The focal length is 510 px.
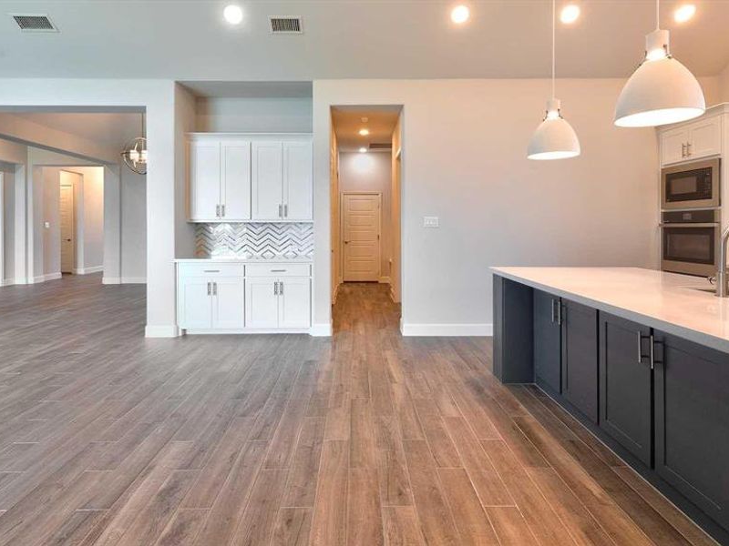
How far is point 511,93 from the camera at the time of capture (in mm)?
5473

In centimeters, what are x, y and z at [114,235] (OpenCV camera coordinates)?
(-547, -83, 1099)

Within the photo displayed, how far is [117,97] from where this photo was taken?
5.33 metres

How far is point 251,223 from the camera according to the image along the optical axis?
6070 mm

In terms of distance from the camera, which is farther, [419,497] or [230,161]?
[230,161]

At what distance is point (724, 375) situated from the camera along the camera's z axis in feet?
5.56

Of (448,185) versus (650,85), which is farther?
(448,185)

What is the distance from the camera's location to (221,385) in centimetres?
373

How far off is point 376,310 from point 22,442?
16.9 ft

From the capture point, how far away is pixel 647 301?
215 centimetres

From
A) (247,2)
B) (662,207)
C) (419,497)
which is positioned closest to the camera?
(419,497)

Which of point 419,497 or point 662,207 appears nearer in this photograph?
point 419,497

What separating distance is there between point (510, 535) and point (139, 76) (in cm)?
541

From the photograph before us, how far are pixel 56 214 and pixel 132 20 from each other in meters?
8.76

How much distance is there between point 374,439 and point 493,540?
101 centimetres

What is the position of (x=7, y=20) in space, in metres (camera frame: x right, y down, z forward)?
(-3.24, -2.29, 4.55)

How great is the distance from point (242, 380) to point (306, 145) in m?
2.99

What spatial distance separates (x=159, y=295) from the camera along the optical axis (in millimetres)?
5454

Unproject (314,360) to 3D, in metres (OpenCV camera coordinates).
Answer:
(-0.44, 0.78, 4.46)

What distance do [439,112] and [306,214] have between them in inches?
72.7

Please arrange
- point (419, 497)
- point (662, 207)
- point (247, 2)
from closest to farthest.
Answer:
point (419, 497)
point (247, 2)
point (662, 207)

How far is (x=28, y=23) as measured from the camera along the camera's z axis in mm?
4600

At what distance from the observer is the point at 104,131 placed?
10118mm
